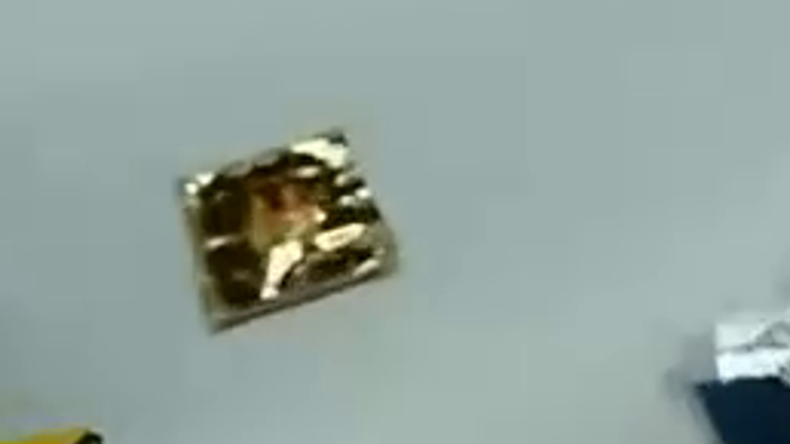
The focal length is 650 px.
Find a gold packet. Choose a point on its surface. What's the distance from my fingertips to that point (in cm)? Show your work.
Where the fingertips would meet: pixel (429, 393), depth ~ 12.4 cm
Gold packet: pixel (289, 231), depth ~ 21.0 cm
Forward = object depth - fingertip depth = 21.0 - 12.4 = 8.6 cm
Right of the fingertips ~ -4.8 cm
Down from the fingertips ~ -2.1 cm
Total distance = sqrt(forward**2 + right**2 + down**2) = sqrt(8.6**2 + (-4.8)**2 + (-2.1)**2) = 10.1 cm
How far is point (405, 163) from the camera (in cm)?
23.4
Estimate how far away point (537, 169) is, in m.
0.235
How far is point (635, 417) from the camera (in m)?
0.169
